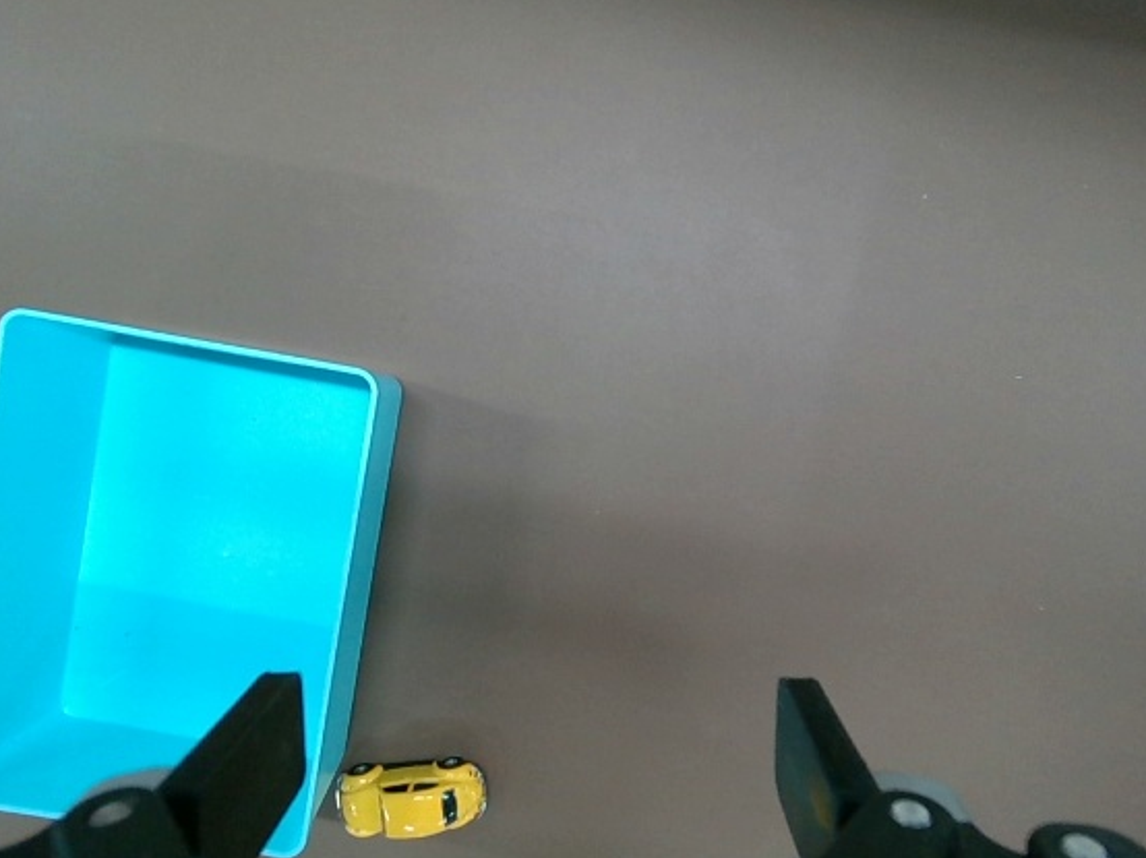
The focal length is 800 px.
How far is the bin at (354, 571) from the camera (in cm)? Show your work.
Physical size ~ 31.9 cm
Opposite edges: (133, 773), (203, 342)
Size in the image = sqrt((203 - 133)**2 + (773 - 342)**2) = 437 px
Depth = focal length * physical size / size in the image = 800 * 31.9 / 437 = 58.4 cm
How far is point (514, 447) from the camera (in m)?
0.606
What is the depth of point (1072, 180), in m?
0.593
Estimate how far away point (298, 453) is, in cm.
60.6
